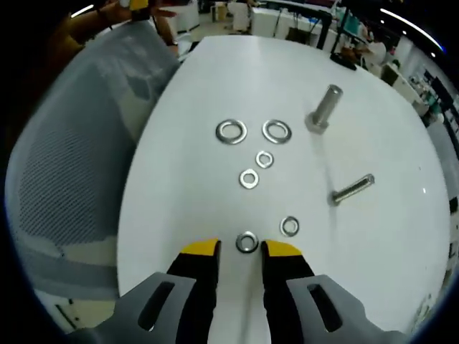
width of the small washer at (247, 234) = 1.9 centimetres
